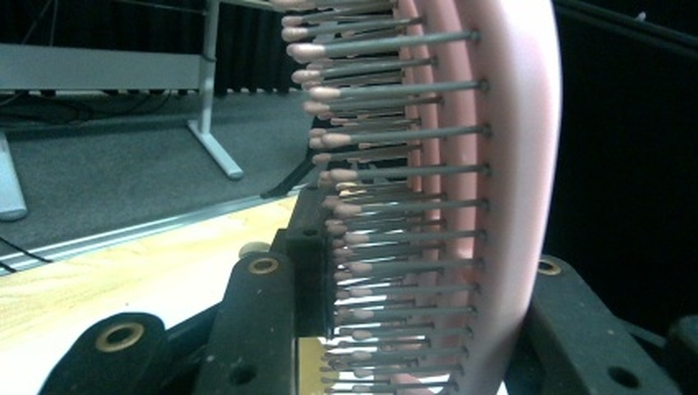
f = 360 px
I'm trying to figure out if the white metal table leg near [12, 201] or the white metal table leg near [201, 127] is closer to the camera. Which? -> white metal table leg near [12, 201]
